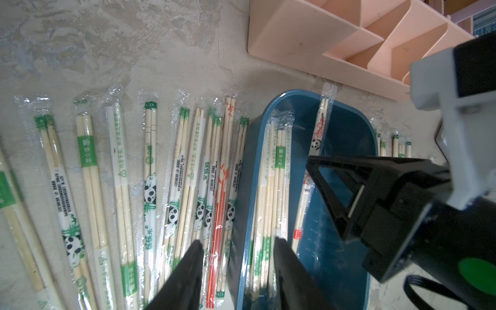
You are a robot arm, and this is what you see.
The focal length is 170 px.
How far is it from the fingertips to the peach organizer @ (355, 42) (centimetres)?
26.5
